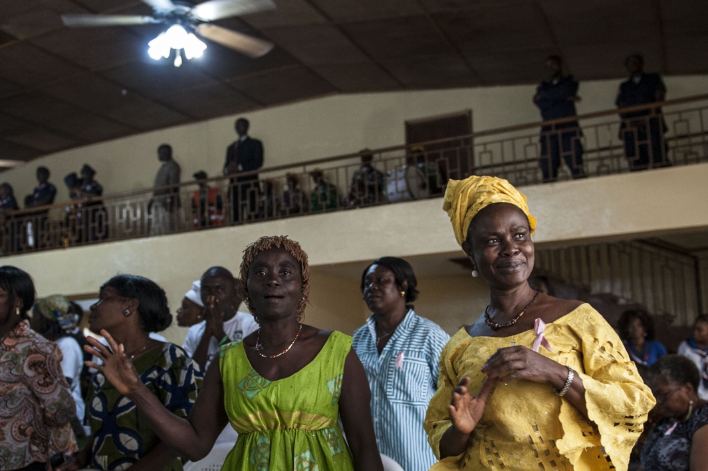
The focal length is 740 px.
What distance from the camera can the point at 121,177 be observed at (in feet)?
41.6

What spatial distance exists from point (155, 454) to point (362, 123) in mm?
9474

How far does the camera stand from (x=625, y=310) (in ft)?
28.8

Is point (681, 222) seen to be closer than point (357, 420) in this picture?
No

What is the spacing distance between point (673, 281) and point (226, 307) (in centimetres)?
768

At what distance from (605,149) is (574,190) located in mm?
1430

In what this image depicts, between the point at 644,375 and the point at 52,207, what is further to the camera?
the point at 52,207

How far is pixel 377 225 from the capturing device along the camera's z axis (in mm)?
8572

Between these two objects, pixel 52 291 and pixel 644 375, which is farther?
pixel 52 291

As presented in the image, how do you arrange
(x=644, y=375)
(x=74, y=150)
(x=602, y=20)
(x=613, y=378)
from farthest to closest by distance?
(x=74, y=150)
(x=602, y=20)
(x=644, y=375)
(x=613, y=378)

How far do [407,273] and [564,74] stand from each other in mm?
6837

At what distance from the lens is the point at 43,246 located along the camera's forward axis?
1110 centimetres

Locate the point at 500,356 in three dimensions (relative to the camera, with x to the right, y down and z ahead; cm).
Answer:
(28, 23, 139)

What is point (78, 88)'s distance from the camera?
1024 centimetres

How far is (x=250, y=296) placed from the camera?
6.43 ft

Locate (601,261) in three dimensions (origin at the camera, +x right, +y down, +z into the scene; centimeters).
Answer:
(342, 36, 1020)

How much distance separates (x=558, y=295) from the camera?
906cm

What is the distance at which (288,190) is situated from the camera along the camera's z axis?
9.81 metres

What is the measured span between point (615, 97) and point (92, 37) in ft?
21.1

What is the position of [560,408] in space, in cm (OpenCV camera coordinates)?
(42, 35, 147)

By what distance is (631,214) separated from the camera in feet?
24.1

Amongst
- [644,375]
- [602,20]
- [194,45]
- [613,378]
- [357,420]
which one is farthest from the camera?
[602,20]

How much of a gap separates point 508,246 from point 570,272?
8.96 metres
